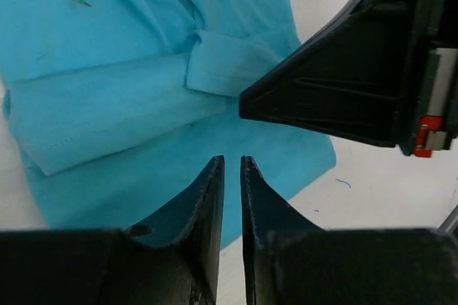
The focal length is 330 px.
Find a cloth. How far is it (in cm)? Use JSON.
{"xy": [130, 16], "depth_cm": 20.5}
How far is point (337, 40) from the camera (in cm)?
15.3
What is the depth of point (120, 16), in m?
0.202
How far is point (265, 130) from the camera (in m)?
0.258
